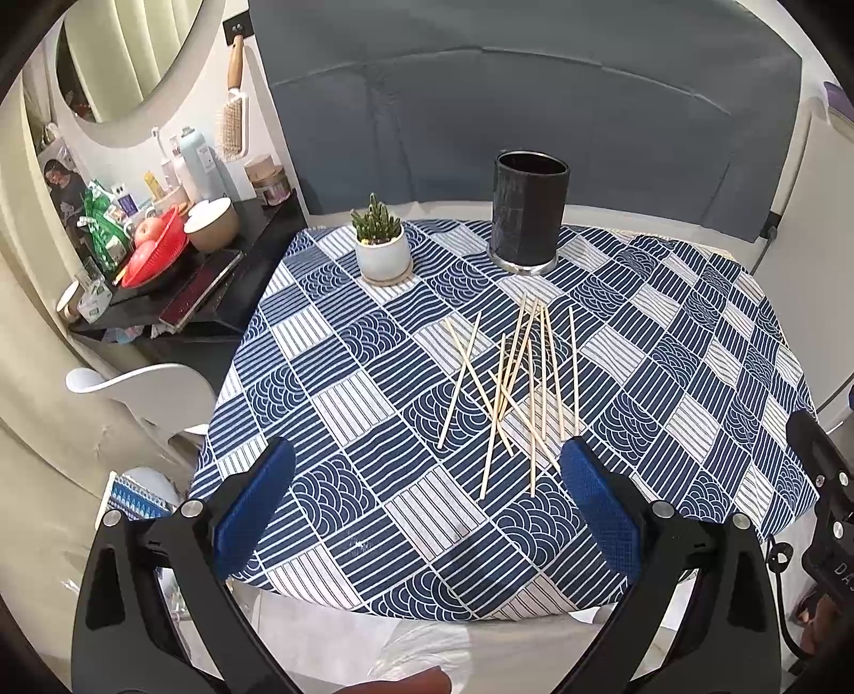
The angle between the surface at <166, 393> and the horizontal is 80 deg.
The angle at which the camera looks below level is 53 deg.
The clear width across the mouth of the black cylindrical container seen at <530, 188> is 9.5 cm.
